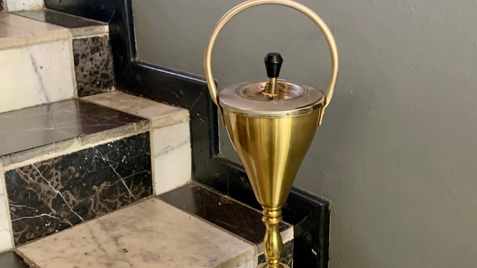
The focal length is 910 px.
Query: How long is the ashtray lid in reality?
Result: 0.16 m.
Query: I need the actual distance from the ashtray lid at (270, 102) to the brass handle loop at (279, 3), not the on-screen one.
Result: 0.15 m.
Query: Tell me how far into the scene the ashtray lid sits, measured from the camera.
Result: 1.36 m.
